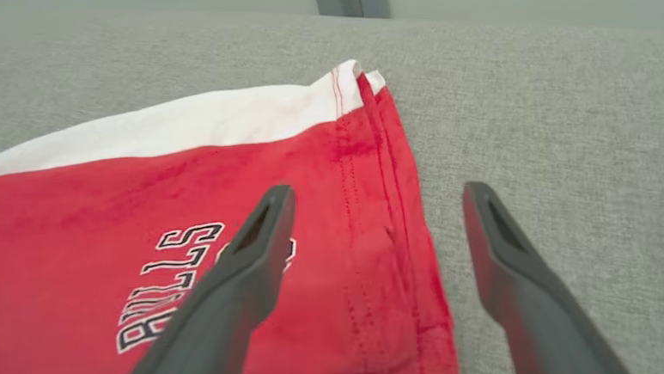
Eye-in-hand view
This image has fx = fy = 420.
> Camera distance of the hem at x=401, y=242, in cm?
16.8 centimetres
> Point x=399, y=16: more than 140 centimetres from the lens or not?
no
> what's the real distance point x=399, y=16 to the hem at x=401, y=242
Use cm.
52.2 centimetres
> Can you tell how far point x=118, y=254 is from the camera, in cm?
18.4 centimetres
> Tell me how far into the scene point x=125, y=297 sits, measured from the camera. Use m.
0.170 metres
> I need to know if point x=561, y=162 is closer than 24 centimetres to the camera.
yes
